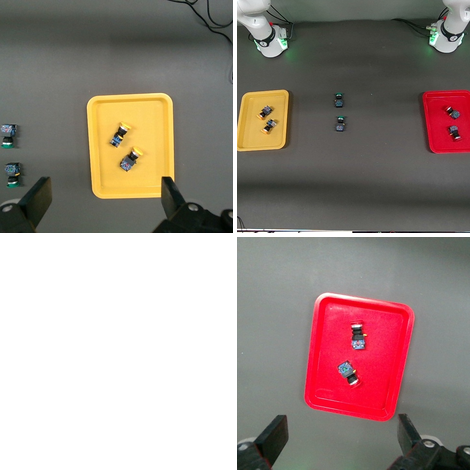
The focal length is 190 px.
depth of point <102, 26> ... 59.5 centimetres
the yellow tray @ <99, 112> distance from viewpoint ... 61.6 centimetres
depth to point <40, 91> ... 62.0 centimetres
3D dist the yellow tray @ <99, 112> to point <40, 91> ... 20.9 centimetres
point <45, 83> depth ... 61.7 centimetres
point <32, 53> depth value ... 61.1 centimetres
